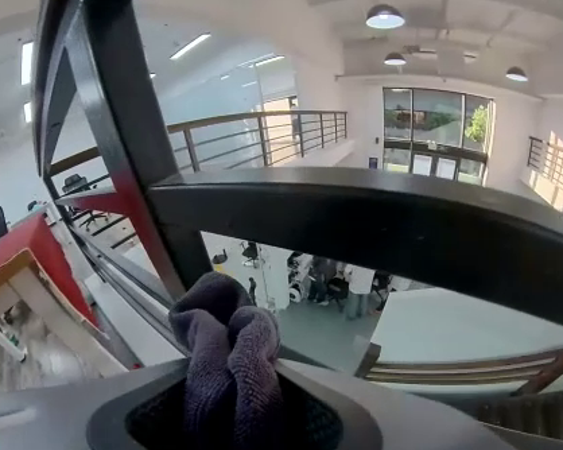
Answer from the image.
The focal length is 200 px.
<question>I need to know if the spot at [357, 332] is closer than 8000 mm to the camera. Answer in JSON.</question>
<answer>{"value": true}</answer>
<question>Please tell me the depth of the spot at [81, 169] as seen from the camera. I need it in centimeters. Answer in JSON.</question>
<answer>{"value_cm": 404.5}</answer>
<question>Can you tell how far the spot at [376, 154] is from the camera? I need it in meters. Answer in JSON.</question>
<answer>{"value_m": 6.484}</answer>
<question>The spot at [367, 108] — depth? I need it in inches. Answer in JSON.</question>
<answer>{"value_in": 236.4}</answer>
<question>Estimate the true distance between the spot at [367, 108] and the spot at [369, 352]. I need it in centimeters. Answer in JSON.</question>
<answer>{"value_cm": 660.2}</answer>
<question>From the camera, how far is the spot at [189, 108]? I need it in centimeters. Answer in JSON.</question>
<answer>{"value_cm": 519.2}</answer>
